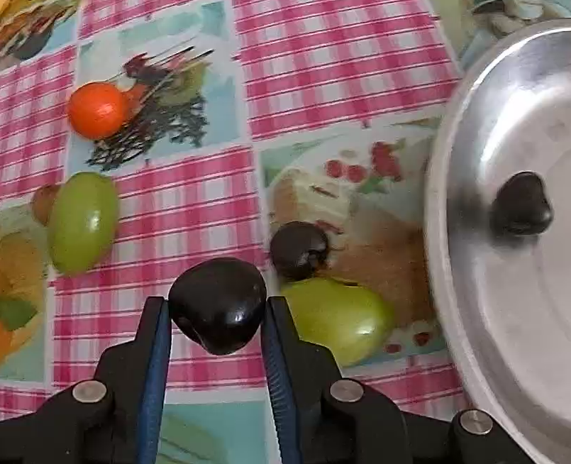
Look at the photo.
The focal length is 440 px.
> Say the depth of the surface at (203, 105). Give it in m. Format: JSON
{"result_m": 0.242}
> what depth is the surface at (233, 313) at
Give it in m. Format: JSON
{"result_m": 0.111}
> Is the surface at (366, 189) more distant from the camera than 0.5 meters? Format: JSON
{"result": false}
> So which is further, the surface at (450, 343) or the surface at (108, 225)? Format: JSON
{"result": "surface at (108, 225)"}
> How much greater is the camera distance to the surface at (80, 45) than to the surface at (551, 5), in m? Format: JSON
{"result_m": 0.057}
